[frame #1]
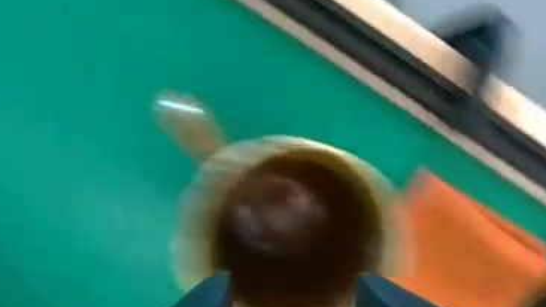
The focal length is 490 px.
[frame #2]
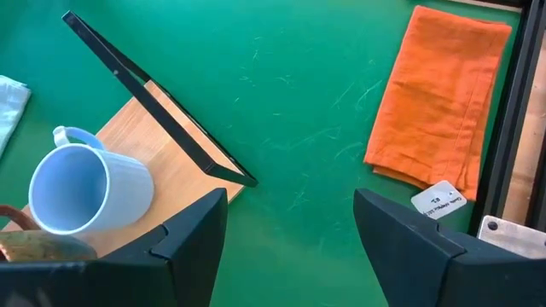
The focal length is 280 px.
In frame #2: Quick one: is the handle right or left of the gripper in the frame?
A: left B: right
A: left
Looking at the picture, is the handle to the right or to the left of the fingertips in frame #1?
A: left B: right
A: left
